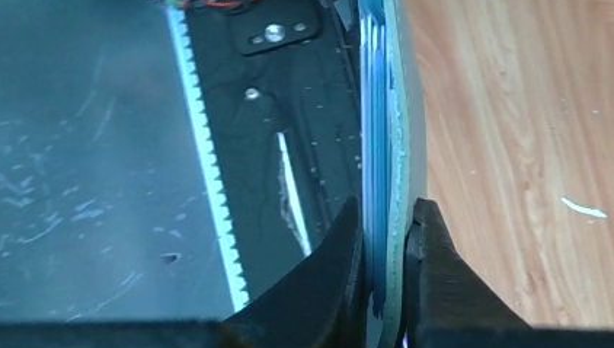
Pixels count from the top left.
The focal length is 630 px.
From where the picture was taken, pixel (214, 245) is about 51 cm away.
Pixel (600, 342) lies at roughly 3 cm from the camera.
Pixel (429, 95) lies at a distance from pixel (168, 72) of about 21 cm.
